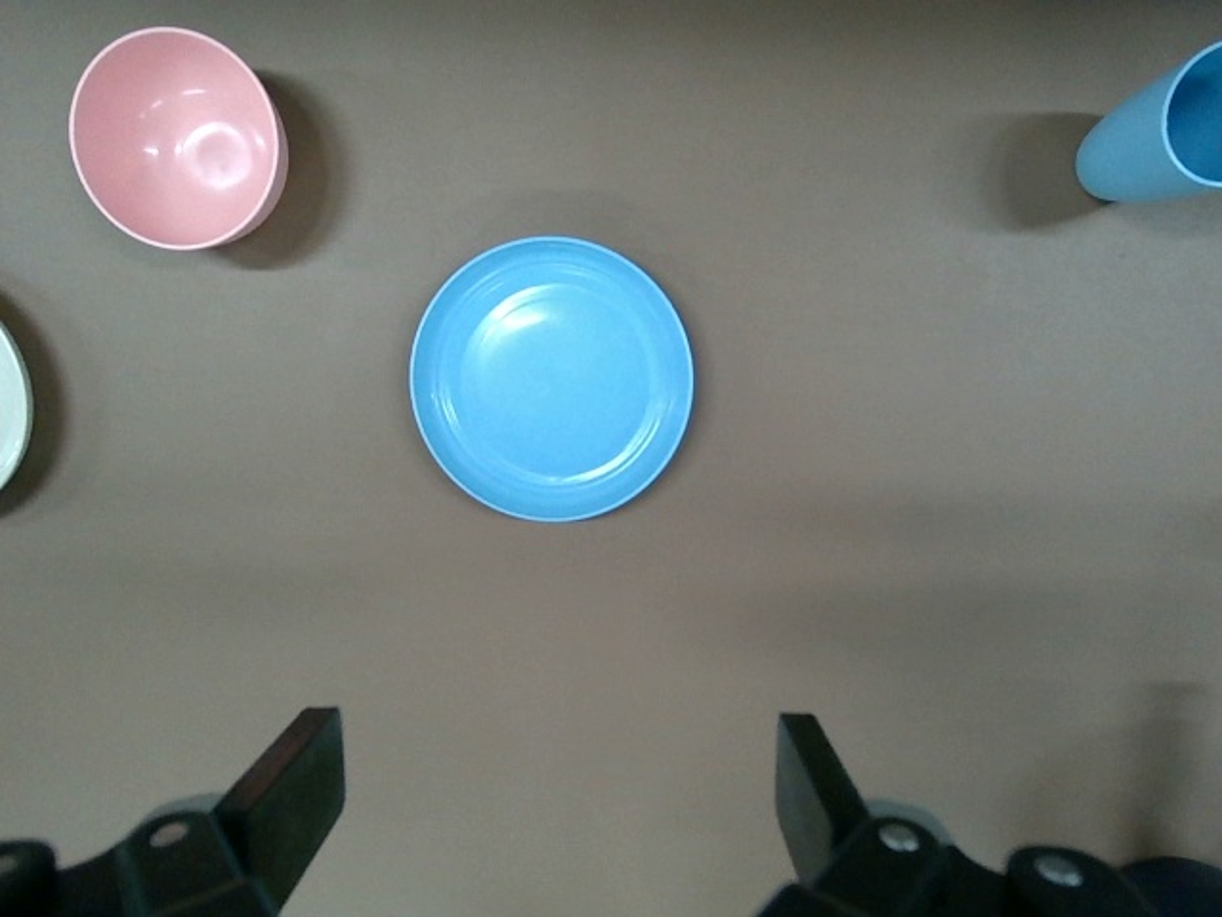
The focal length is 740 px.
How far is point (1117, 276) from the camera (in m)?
0.517
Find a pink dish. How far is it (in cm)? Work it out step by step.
Pixel: (176, 132)
Edges: (85, 185), (266, 94)
Span in pixels = √((266 - 85)² + (185 - 94)²) = 203 px
Actual span ≈ 13.0 cm
Distance = focal length × actual span / span in pixels = 740 × 13.0 / 203 = 47.4 cm
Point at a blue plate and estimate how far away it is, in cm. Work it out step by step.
Pixel: (548, 381)
Edges: (409, 379), (692, 379)
Span in pixels = 692 - 409 = 283 px
Actual span ≈ 19.9 cm
Distance = focal length × actual span / span in pixels = 740 × 19.9 / 283 = 52.0 cm
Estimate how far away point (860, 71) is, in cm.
50.2
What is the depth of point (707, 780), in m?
0.582
